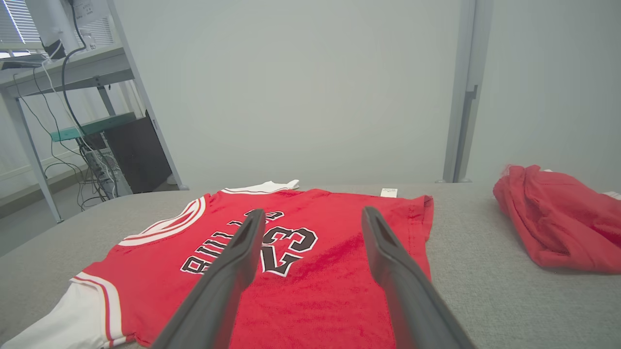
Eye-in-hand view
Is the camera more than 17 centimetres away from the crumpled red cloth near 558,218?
yes
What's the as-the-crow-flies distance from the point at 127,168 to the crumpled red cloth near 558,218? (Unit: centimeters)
178.4
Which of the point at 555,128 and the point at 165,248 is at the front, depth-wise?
point at 165,248
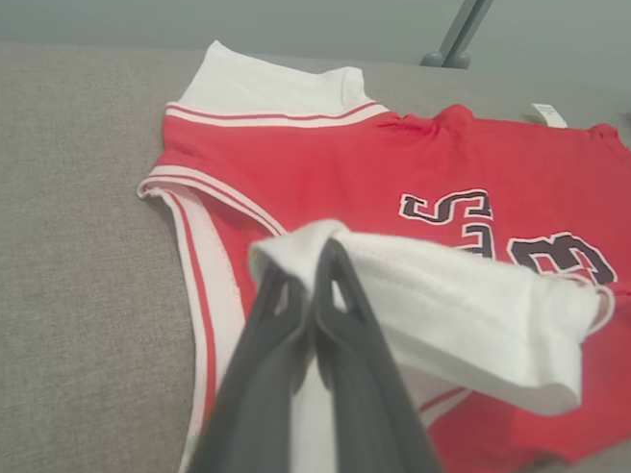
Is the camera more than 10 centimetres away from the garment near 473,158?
yes
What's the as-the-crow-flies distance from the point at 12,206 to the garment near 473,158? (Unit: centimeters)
27.7
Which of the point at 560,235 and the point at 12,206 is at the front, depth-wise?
point at 12,206
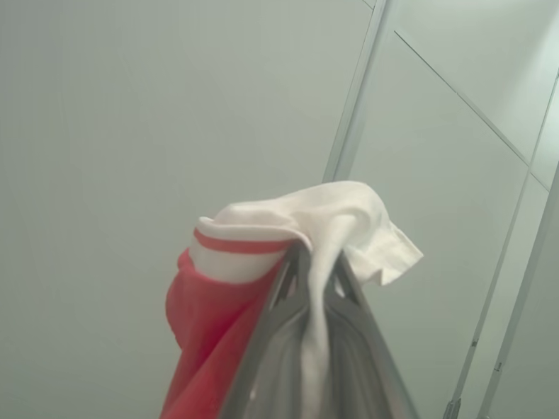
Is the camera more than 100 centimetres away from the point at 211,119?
no
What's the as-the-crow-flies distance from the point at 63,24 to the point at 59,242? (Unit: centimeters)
27.0
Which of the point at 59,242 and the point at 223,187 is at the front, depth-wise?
point at 59,242
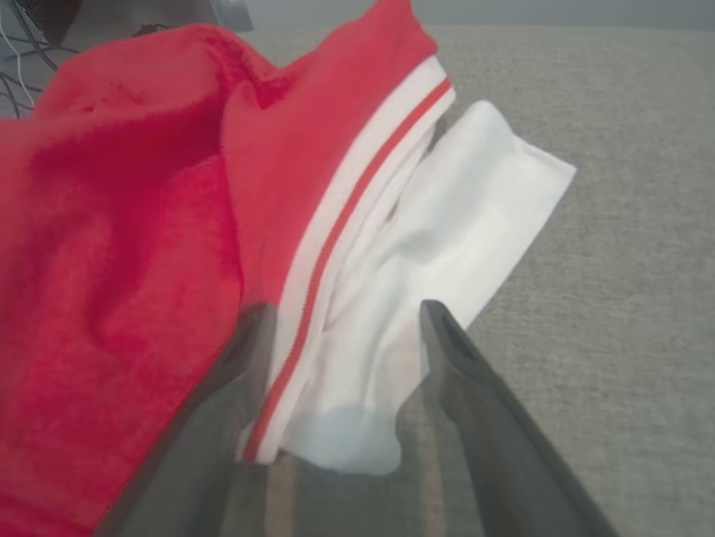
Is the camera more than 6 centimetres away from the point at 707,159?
yes
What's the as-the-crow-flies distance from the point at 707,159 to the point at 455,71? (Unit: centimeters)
9.5
